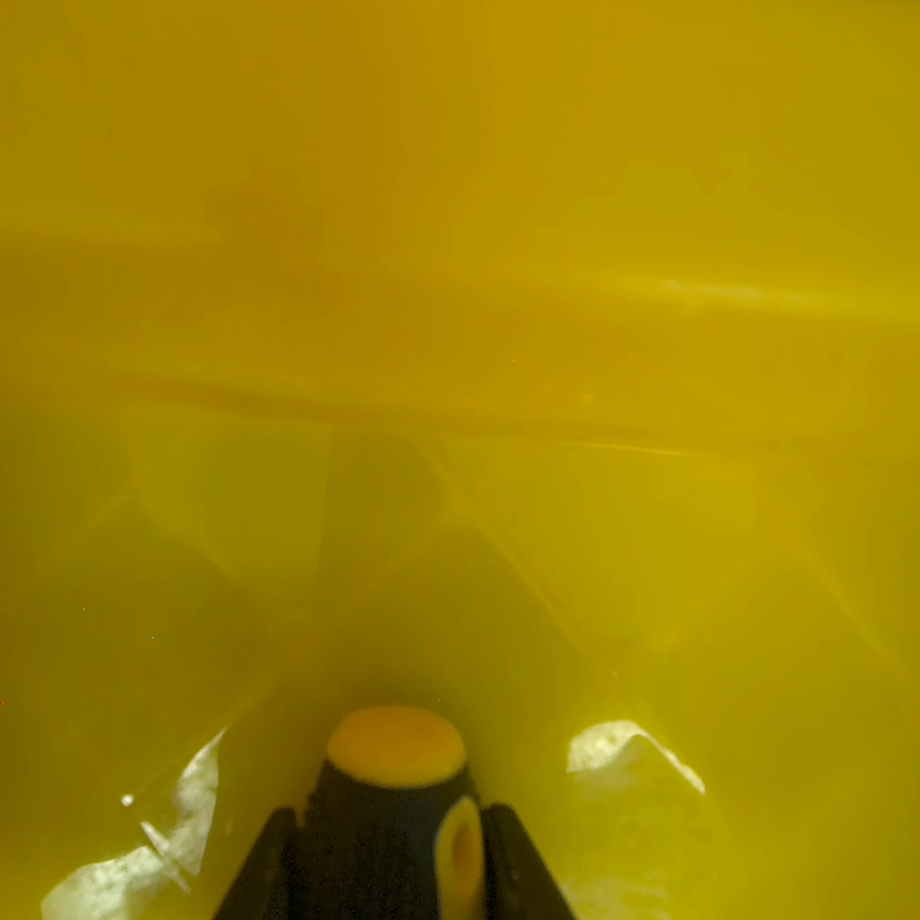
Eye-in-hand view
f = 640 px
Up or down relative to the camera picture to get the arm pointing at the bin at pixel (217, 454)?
up
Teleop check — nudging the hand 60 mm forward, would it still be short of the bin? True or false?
false
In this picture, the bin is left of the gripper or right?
left
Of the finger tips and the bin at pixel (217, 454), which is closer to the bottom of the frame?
the finger tips
